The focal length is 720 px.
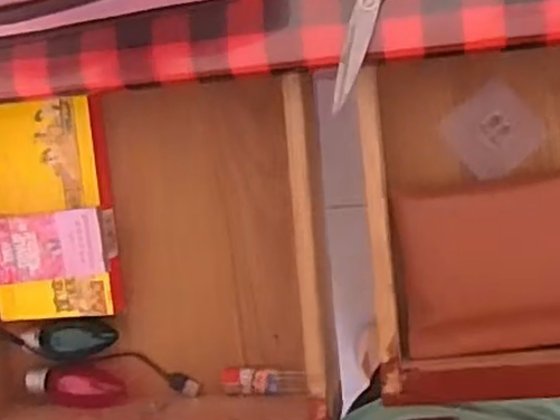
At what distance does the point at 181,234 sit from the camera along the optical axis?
613mm

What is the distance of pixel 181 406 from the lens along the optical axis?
615mm

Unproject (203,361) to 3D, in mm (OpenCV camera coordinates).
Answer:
(-64, 129, 618)

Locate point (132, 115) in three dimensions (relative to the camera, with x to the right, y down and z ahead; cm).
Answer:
(-12.1, -7.7, 59.9)

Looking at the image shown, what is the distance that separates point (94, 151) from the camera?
589 mm

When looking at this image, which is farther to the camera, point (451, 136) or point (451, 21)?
point (451, 136)

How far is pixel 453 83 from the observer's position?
0.557 m

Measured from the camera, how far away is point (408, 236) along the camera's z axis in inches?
21.26

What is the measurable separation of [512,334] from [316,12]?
271 mm

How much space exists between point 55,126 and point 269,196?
7.10 inches

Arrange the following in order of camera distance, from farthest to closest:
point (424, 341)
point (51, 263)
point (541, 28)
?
point (51, 263), point (424, 341), point (541, 28)

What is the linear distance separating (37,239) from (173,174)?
120 mm

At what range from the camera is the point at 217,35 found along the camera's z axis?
0.463m

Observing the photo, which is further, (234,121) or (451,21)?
(234,121)

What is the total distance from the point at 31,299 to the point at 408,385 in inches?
12.31

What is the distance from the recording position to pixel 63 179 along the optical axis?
587 millimetres

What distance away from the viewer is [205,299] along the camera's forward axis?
0.614 m

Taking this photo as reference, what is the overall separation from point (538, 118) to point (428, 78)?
8.9 cm

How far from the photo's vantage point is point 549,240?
0.526m

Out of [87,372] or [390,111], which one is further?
[87,372]

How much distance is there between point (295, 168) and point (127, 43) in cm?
14.2

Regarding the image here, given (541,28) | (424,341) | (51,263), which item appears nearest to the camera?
(541,28)

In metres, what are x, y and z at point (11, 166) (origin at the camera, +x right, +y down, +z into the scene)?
(-0.216, -0.035, 0.592)
